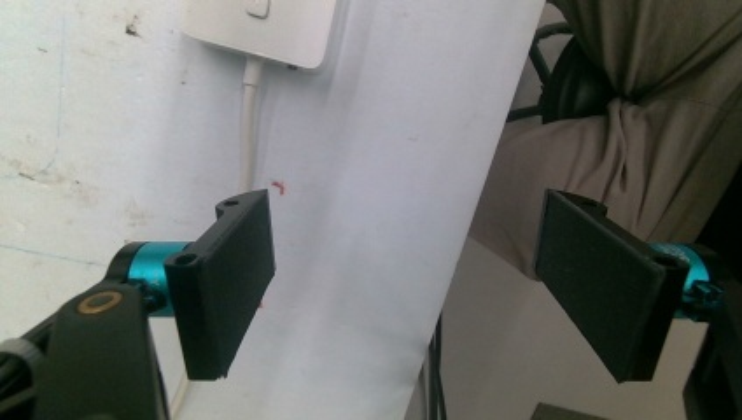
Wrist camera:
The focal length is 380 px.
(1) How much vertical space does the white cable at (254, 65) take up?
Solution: 0.6 inches
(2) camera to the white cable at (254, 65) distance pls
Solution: 9.4 inches
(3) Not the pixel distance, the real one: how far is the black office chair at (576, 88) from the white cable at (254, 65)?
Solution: 17.7 inches
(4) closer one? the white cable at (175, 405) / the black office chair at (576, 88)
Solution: The white cable
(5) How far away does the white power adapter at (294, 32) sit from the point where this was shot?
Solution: 8.8 inches
